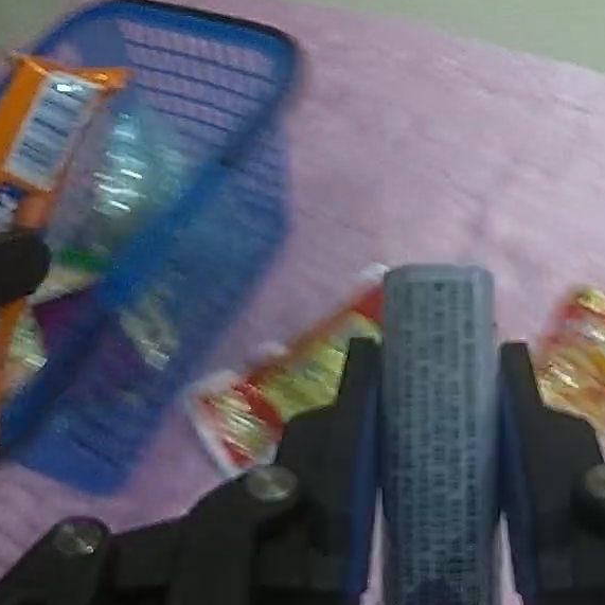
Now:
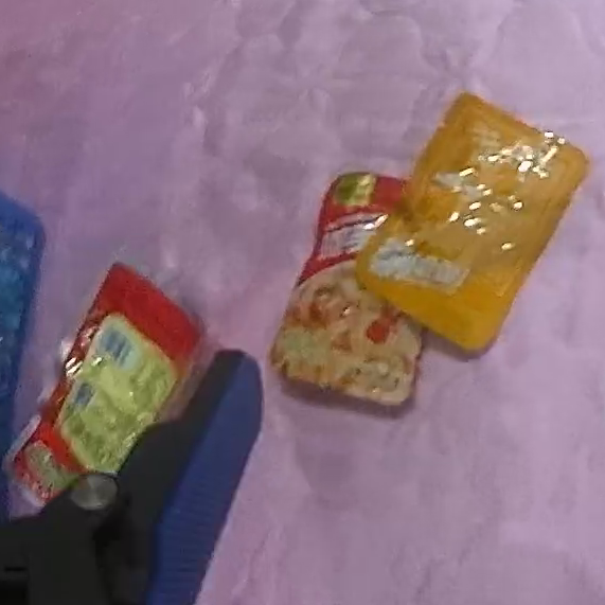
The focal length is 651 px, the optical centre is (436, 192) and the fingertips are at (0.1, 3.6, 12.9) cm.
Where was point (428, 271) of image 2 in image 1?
out of view
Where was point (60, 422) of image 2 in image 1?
[269, 383]
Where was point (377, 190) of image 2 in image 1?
out of view
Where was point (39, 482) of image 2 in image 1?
[227, 424]
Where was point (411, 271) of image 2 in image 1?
out of view
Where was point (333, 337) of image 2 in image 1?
[561, 389]
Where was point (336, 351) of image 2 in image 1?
[562, 399]
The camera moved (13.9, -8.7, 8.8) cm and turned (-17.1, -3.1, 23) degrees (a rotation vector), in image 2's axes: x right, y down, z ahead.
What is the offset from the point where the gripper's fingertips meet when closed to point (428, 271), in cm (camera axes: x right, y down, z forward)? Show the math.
Same point in image 1: out of view, so can't triangulate
Depth ≈ 24.3 cm
Right of the camera = (x - centre x) × depth / focal length = (428 - 436) × 24.3 / 651 = -0.3 cm
Down from the camera = (y - centre y) × depth / focal length = (271 - 192) × 24.3 / 651 = 2.9 cm
From the fingertips = (right, down, depth) - fingertips = (-0.3, 2.9, 24.3) - (0.1, 3.6, 12.9) = (-0.4, -0.7, 11.4) cm
Between the fingers? no
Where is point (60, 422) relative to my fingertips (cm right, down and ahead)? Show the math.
Same point in image 1: (269, 383)
Lens distortion: too large to triangulate
Depth ≈ 26.2 cm
Right of the camera ≈ -18.1 cm
Down from the camera ≈ 11.1 cm
From the fingertips = (right, down, depth) - fingertips = (-18.1, 11.1, 26.2) - (0.1, 3.6, 12.9) = (-18.2, 7.5, 13.3) cm
Between the fingers? no
